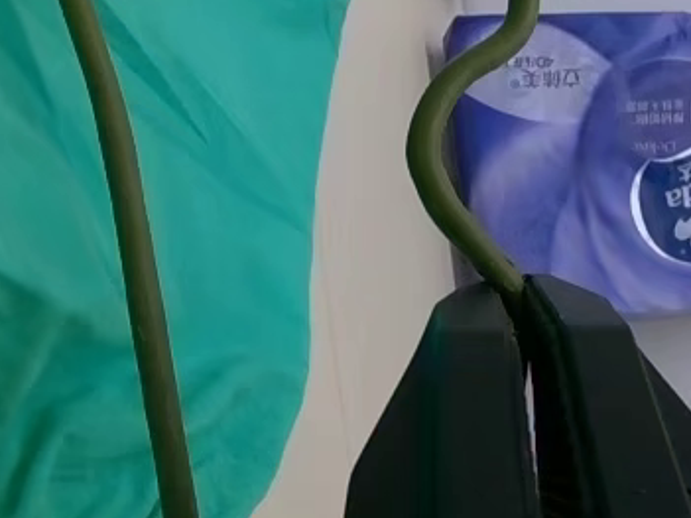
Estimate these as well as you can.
Is the camera closer to pixel (x=396, y=428) than to pixel (x=164, y=32)? (yes/no) -> yes
Pixel (x=239, y=221) closer than pixel (x=487, y=272)? (yes/no) -> no
What's the camera's distance to pixel (x=251, y=211)? [m] -> 0.284 metres
Between pixel (x=621, y=467) and pixel (x=567, y=422), how far is it? [m] -> 0.007 metres
